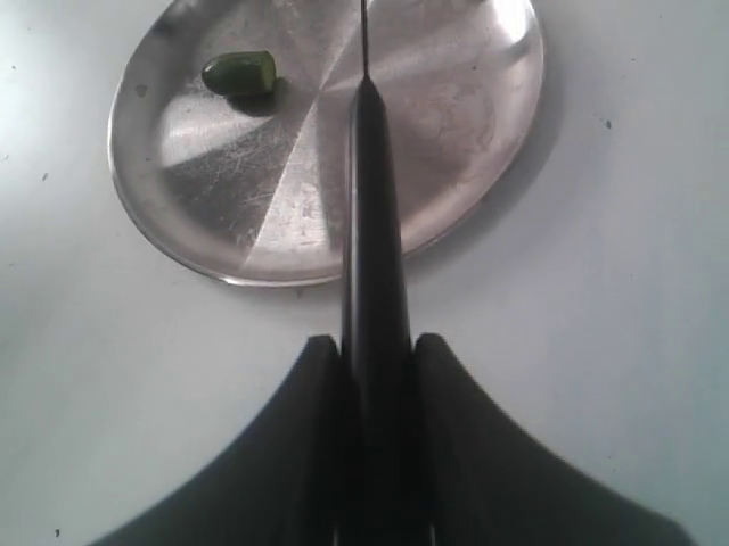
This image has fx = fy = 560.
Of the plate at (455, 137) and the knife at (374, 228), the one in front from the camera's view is the knife.
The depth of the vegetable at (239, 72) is 340 millimetres.
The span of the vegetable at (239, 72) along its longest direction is 46 millimetres.
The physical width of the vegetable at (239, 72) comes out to 27 millimetres.
